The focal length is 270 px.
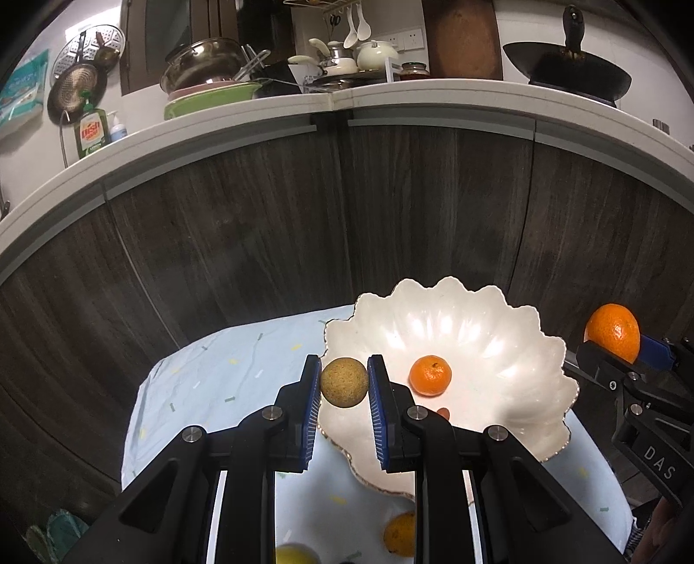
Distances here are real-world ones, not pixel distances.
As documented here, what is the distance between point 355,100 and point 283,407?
49.2cm

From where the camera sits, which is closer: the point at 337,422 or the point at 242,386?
the point at 337,422

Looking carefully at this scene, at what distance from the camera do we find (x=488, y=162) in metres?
0.310

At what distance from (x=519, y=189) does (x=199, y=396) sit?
20.67 inches

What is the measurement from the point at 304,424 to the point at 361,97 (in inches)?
19.21

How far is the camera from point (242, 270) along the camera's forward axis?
46.8 centimetres

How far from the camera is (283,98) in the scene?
357 mm

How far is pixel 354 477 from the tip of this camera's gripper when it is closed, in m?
0.171

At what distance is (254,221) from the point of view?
0.447 m

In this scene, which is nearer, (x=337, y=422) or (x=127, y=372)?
(x=337, y=422)

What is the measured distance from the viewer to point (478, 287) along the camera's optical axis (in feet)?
1.423

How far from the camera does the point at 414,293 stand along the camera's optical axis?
347 mm

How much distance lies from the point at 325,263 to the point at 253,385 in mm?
362

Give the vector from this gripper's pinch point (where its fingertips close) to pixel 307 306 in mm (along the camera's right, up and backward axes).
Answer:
(-87, 7, -497)

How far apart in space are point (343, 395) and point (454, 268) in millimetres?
412

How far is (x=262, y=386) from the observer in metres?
0.317

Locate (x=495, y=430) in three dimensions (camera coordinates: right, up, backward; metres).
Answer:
(0.044, -0.039, -0.061)

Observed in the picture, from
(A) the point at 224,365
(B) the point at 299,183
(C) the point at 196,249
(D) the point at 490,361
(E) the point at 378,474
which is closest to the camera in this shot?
(E) the point at 378,474

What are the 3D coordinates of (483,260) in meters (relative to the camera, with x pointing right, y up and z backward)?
(0.233, 0.056, -0.402)

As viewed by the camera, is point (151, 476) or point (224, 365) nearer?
point (151, 476)

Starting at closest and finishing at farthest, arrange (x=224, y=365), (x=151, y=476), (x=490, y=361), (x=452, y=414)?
(x=151, y=476) → (x=452, y=414) → (x=490, y=361) → (x=224, y=365)

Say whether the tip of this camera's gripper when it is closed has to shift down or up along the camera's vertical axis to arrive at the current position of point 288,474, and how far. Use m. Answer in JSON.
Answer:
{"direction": "down", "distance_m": 0.149}

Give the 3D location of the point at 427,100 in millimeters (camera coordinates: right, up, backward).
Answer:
(123, 285, -301)

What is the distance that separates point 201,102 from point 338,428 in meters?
0.751

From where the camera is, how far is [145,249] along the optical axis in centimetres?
32.2

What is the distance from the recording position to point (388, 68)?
2.039 ft

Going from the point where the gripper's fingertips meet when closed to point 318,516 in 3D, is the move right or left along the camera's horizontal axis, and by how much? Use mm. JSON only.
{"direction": "left", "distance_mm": 24}
